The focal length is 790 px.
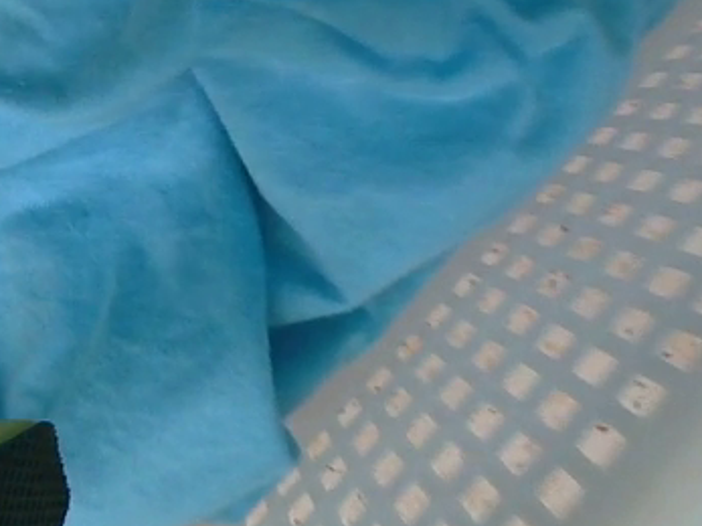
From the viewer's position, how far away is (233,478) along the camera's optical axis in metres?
0.159

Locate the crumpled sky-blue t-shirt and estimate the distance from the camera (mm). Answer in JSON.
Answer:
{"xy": [138, 35], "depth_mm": 137}

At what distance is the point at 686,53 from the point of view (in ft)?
0.612

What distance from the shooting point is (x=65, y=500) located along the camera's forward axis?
103mm

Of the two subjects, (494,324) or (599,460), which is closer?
(599,460)

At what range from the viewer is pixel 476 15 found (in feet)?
0.461

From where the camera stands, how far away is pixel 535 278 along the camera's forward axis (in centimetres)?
17.0

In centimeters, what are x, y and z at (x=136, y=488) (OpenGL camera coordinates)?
(-3.9, -4.1, -15.6)

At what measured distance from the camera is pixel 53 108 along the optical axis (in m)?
0.142

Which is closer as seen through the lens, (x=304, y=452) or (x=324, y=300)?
(x=324, y=300)

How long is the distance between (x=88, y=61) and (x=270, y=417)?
7.4cm

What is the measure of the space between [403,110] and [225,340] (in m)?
0.055

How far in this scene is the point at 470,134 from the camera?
0.147 metres

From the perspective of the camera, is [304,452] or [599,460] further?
[304,452]

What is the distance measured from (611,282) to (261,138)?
0.238 feet

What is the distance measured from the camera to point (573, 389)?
0.458 ft

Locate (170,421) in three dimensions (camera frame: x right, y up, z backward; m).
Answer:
(-0.033, -0.029, -0.154)

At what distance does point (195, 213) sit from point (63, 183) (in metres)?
0.029
